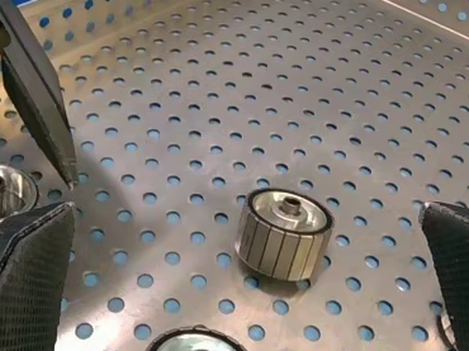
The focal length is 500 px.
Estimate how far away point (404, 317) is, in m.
0.20
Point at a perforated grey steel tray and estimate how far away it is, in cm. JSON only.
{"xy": [295, 51], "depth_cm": 32.6}
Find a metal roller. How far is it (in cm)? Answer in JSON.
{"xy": [285, 227], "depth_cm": 19.5}
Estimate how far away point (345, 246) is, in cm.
22.4
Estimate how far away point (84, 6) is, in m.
0.29
